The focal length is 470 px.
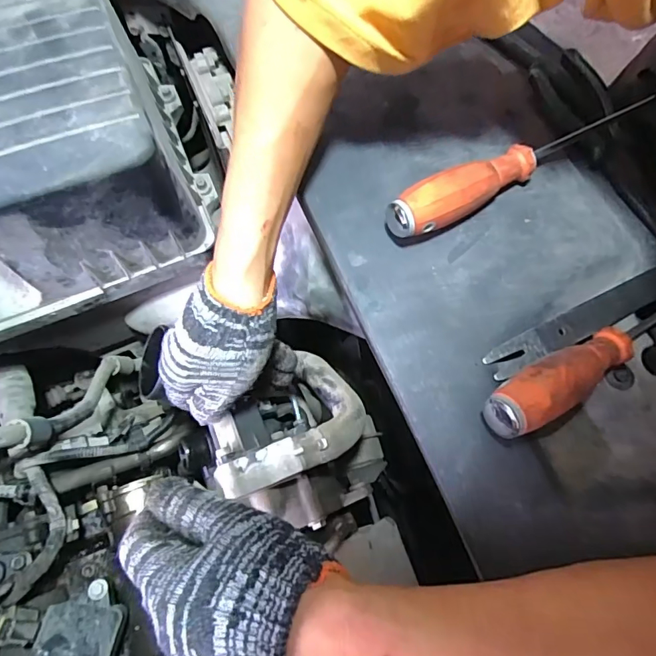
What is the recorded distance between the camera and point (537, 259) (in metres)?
0.324

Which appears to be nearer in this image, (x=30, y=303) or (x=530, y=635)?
(x=530, y=635)

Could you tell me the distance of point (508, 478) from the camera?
10.68 inches

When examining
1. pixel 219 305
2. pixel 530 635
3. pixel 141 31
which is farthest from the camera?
pixel 141 31

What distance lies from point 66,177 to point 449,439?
0.958 ft

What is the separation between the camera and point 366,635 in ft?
0.694

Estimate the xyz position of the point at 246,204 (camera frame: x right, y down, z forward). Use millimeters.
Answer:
(-50, -76, 287)

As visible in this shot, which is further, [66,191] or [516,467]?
[66,191]

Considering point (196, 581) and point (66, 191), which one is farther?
point (66, 191)

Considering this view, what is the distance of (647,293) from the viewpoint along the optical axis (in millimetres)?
344

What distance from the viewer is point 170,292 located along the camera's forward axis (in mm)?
467

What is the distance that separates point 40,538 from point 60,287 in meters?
0.201

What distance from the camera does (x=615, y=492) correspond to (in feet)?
0.893

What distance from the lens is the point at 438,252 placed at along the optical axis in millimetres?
328

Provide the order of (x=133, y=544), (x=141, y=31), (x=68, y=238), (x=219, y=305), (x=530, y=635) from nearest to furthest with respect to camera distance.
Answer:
(x=530, y=635) < (x=133, y=544) < (x=219, y=305) < (x=68, y=238) < (x=141, y=31)

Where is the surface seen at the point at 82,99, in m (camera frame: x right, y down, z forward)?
(-0.166, -0.154, 0.315)

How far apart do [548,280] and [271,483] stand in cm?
24.1

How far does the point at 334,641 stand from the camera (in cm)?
21.5

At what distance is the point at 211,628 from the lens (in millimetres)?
220

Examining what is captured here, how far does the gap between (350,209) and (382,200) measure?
25 mm

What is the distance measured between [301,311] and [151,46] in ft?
1.125

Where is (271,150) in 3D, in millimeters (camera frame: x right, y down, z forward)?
(-34, -106, 278)

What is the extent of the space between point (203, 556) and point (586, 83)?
1.595ft
